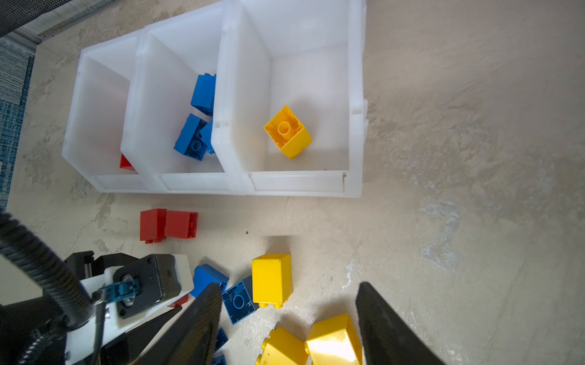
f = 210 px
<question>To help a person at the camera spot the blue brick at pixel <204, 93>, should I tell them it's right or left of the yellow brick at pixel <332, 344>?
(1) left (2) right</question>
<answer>1</answer>
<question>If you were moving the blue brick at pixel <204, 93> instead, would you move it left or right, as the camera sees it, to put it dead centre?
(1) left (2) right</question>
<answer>2</answer>
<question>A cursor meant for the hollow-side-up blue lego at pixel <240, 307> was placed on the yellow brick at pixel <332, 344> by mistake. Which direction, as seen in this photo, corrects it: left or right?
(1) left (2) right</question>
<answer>1</answer>
